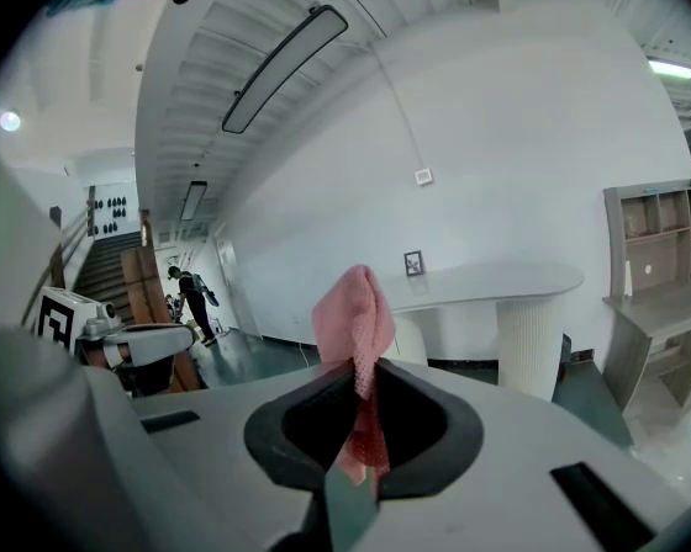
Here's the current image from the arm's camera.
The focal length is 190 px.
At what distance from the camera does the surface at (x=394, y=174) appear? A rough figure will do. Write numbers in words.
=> One hundred eight centimetres
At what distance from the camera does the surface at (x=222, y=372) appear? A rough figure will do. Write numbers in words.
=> Two hundred eighteen centimetres
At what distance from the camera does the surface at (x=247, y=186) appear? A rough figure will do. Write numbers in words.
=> Two hundred twenty-two centimetres
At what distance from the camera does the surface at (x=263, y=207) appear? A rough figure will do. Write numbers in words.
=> Two hundred seven centimetres
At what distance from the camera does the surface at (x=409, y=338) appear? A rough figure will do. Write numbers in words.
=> Eighty-five centimetres
